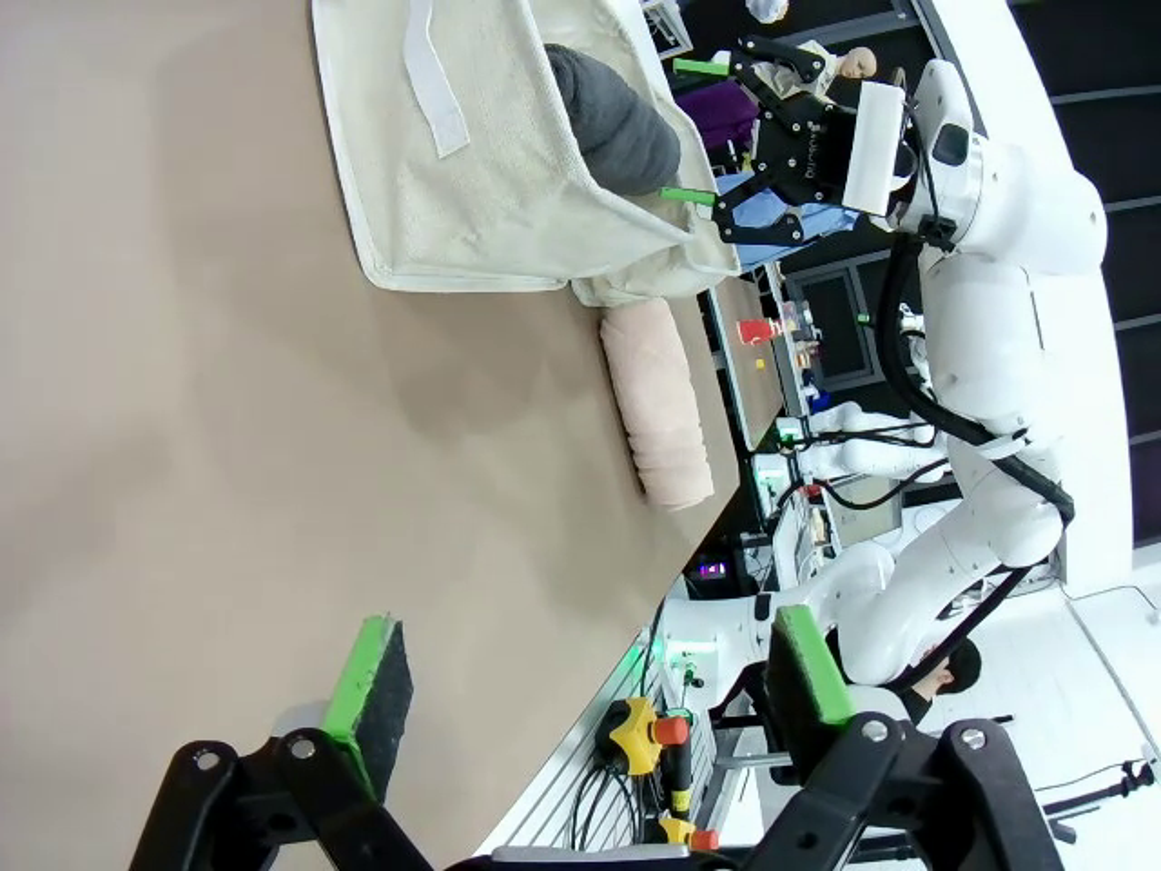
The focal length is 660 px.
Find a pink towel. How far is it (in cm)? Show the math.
Location: (657, 411)
Edges: (633, 304), (682, 509)
Size in pixels = sqrt((682 - 633)^2 + (509 - 304)^2) = 211 px
Real size: about 20.9 cm
Depth = focal length * real size / size in pixels = 660 * 20.9 / 211 = 65.4 cm
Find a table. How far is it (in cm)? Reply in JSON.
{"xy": [180, 452], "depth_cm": 22.4}
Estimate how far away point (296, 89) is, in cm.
31.1
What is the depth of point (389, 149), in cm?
32.9
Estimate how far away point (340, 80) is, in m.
0.327
